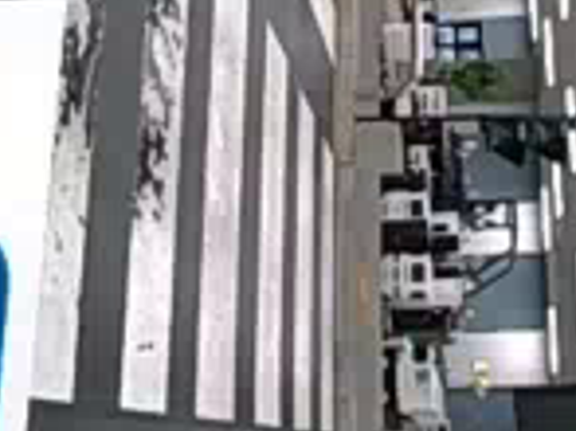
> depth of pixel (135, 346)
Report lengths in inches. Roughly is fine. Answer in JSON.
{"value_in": 112}
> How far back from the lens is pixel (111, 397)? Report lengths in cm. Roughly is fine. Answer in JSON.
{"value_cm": 266}
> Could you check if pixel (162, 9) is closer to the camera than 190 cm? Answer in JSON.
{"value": false}
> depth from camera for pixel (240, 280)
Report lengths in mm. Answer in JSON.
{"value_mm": 4152}
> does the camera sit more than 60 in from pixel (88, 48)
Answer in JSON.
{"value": true}
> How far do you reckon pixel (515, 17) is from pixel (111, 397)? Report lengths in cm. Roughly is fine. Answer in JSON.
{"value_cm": 653}
